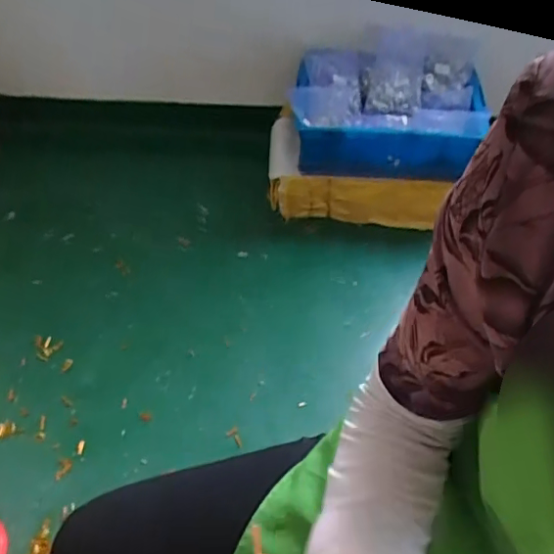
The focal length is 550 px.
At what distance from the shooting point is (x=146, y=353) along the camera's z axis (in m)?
1.354

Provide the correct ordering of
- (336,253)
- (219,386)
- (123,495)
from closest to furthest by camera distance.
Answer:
(123,495), (219,386), (336,253)

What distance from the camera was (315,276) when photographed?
1.517 m

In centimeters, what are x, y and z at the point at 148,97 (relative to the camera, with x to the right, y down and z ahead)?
(-43.3, -60.4, 185.8)

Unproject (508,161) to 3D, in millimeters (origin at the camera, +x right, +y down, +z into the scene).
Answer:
(107, -54, 255)

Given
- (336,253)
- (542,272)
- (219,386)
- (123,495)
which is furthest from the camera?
(336,253)

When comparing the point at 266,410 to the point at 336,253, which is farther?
the point at 336,253

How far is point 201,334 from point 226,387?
0.533 ft

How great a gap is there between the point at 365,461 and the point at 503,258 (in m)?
0.193

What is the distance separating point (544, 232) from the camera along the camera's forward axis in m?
0.254

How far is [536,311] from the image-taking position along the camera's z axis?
0.893ft

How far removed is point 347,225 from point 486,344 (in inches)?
54.68

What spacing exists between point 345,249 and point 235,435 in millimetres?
613

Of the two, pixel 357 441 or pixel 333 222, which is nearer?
pixel 357 441

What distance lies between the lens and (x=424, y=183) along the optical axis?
1.608m

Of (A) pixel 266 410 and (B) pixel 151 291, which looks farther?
(B) pixel 151 291

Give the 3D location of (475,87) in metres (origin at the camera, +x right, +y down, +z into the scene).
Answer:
(0.547, -0.522, 1.525)

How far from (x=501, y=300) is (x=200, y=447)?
1.086 m

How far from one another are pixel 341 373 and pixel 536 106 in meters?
1.204

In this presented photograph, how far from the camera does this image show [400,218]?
1.683 meters

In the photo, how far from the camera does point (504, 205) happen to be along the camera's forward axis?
26.0 centimetres

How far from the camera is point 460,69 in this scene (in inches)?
65.80

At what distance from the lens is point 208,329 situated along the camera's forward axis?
1439 millimetres
